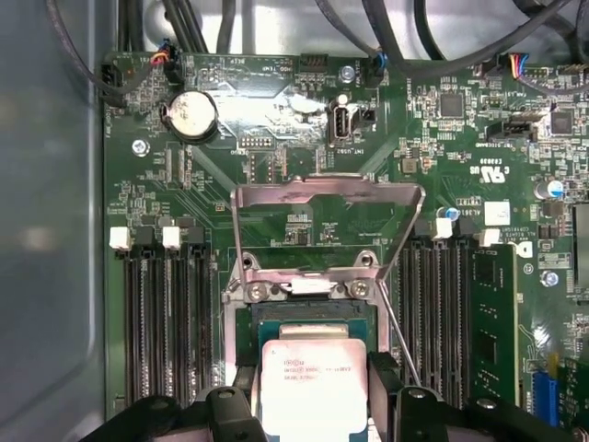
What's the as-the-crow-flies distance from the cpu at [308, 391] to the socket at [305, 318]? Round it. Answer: 3 centimeters
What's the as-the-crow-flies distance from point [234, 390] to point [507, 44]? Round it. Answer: 19 centimeters
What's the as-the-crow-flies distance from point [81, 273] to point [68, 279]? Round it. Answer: 1 centimeter
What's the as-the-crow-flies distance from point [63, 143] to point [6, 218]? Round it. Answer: 4 centimeters
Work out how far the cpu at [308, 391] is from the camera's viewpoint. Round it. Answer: 14 centimeters
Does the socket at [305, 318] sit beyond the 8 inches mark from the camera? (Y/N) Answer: N
